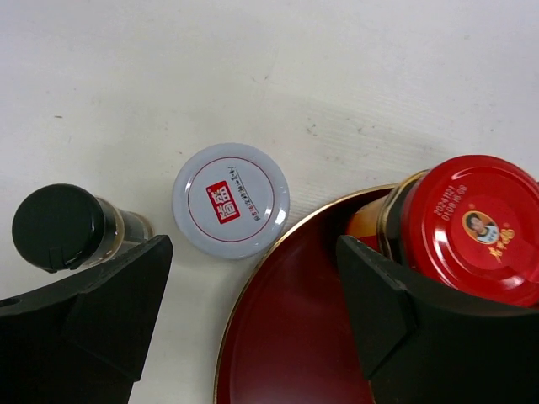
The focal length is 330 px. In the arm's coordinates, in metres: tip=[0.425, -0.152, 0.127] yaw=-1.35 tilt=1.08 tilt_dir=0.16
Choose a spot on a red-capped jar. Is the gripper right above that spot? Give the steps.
Red-capped jar: at (459, 222)
Spot straight below the gripper: (250, 246)
Offset right in the picture ~ 0.080 m
Offset up in the picture ~ 0.006 m
Picture right, in the arm's axes = (cos(yaw), sin(yaw)) = (cos(-1.35), sin(-1.35)) = (0.219, -0.976)
Picture up, in the arm's axes = (-sin(yaw), cos(yaw)) = (0.976, 0.219)
Move = offset right * picture right + offset up * picture up = 0.080 * (0.219, -0.976) + 0.006 * (0.976, 0.219) = (0.023, -0.077) m
New position = tip + move = (0.425, -0.152) + (0.023, -0.077) = (0.448, -0.229) m
Length of the move = sqrt(0.023**2 + (-0.077)**2) = 0.080 m
Lined up (within 0.02 m)? 0.080 >= 0.02, so no
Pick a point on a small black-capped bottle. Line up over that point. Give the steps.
Small black-capped bottle: at (66, 227)
Spot straight below the gripper: (250, 246)
Offset right in the picture ~ -0.087 m
Offset up in the picture ~ 0.007 m
Picture right, in the arm's axes = (cos(yaw), sin(yaw)) = (cos(-1.35), sin(-1.35)) = (0.219, -0.976)
Picture up, in the arm's axes = (-sin(yaw), cos(yaw)) = (0.976, 0.219)
Move = offset right * picture right + offset up * picture up = -0.087 * (0.219, -0.976) + 0.007 * (0.976, 0.219) = (-0.012, 0.086) m
New position = tip + move = (0.425, -0.152) + (-0.012, 0.086) = (0.413, -0.066) m
Length of the move = sqrt((-0.012)**2 + 0.086**2) = 0.087 m
Lined up to begin with (within 0.02 m)? 0.087 >= 0.02, so no
